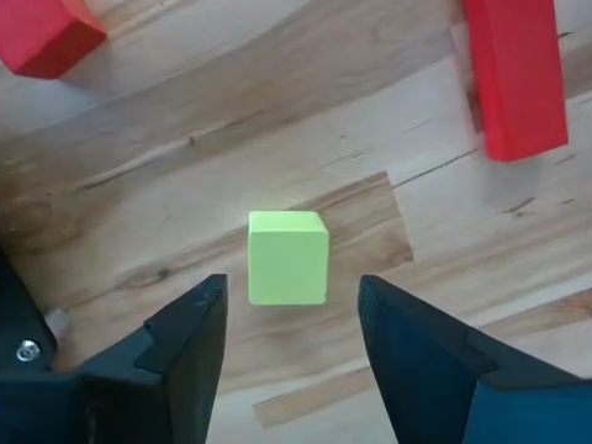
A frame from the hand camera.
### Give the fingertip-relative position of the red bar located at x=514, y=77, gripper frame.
8.3 cm to the right, 5.7 cm up, 6.1 cm forward

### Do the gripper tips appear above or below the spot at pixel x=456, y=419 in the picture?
above

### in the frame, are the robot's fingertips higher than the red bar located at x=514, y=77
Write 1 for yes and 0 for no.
0

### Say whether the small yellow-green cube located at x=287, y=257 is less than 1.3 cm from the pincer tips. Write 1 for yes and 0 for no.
0

